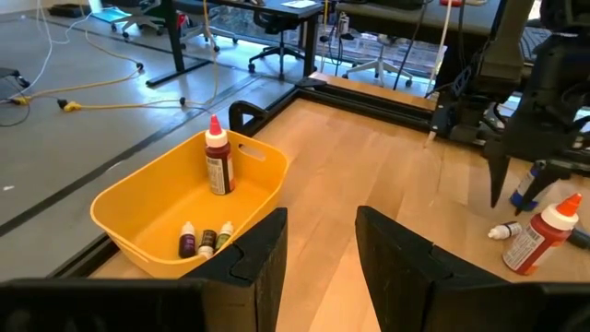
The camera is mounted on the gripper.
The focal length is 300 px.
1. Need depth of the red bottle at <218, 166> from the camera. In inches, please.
16.0
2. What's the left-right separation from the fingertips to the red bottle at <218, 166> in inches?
left by 4.7
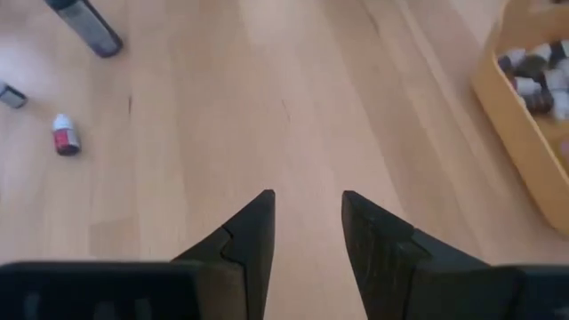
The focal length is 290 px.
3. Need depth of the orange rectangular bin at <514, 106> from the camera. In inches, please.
8.9
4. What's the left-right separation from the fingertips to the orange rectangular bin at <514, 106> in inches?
right by 6.7
